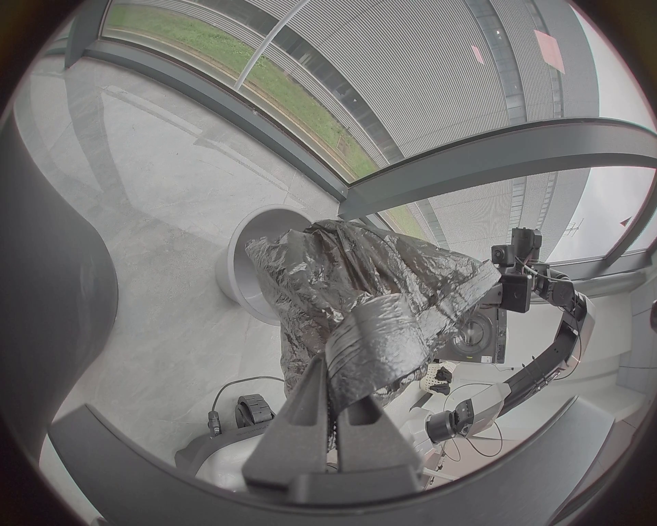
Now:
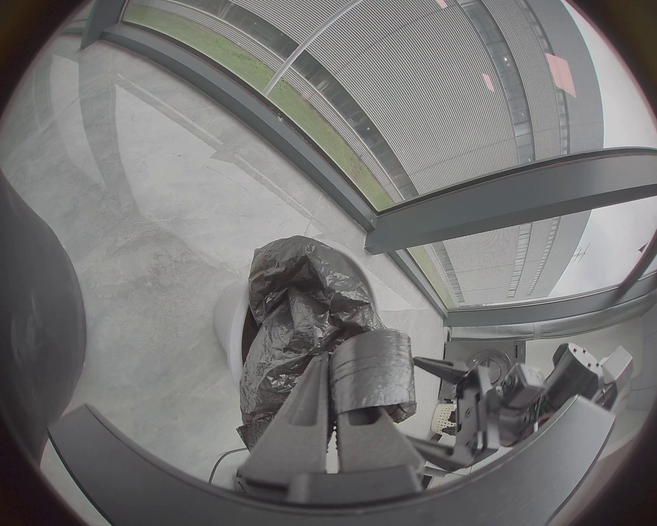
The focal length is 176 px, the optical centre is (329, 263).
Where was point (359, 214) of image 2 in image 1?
[331, 187]
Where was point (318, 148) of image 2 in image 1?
[290, 133]
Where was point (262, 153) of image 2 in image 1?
[243, 143]
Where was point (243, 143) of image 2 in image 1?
[227, 137]
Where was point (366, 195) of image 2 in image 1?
[337, 170]
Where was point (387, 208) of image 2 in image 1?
[360, 178]
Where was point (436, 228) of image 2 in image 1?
[393, 194]
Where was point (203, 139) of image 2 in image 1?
[194, 138]
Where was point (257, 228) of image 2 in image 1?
[243, 204]
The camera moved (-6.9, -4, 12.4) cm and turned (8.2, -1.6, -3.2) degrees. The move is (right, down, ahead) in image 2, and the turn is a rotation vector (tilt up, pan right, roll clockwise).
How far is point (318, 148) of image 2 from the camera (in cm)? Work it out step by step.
Same point in image 1: (290, 133)
Lens distortion: too large to triangulate
Depth ≈ 50.3 cm
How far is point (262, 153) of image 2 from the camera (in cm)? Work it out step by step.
Same point in image 1: (243, 143)
Lens distortion: too large to triangulate
Depth ≈ 41.5 cm
